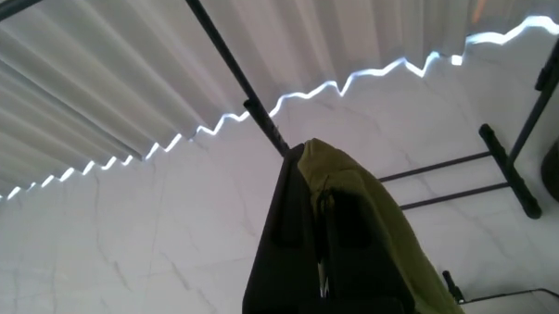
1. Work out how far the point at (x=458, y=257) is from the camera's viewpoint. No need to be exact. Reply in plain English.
It's 3 feet away.
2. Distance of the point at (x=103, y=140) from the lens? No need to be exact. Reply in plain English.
The point at (x=103, y=140) sits about 6 feet away.
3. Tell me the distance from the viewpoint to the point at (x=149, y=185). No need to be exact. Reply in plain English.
Depth: 6 feet.
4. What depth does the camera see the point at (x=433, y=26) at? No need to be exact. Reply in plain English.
Around 4 feet.
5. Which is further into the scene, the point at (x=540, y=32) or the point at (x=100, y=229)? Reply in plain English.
It's the point at (x=100, y=229).
